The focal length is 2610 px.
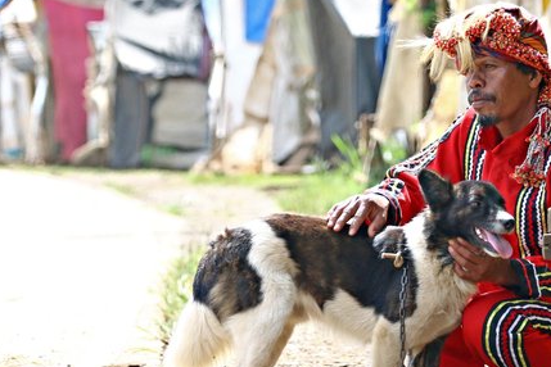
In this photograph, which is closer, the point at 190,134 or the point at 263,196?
the point at 263,196

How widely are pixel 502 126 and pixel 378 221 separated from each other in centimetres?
57

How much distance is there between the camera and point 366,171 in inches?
983

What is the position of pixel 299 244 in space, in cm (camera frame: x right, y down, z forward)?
(9, 22, 931)

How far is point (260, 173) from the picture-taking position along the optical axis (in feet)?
122

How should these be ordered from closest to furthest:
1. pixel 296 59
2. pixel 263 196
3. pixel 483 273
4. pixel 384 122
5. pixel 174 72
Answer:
pixel 483 273
pixel 384 122
pixel 263 196
pixel 296 59
pixel 174 72

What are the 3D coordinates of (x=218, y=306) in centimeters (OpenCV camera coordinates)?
(-20, 44, 944)

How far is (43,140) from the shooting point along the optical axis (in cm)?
4759

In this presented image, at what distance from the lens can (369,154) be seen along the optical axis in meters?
25.2

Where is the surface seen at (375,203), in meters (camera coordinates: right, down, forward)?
(0.36, 0.07, 9.43)

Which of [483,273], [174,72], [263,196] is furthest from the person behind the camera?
[174,72]

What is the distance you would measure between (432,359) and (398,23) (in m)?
13.2

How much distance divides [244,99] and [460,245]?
28.6 meters

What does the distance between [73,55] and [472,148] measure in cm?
3805

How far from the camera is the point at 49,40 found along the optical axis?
46.7 m

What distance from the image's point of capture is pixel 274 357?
30.9 ft

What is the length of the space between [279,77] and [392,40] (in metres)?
12.1

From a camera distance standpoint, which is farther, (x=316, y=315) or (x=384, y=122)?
(x=384, y=122)

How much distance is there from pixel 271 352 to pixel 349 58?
24553mm

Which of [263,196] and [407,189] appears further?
[263,196]

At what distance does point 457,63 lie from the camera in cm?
897

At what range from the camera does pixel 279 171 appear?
3596 centimetres

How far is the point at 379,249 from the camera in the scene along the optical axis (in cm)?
928
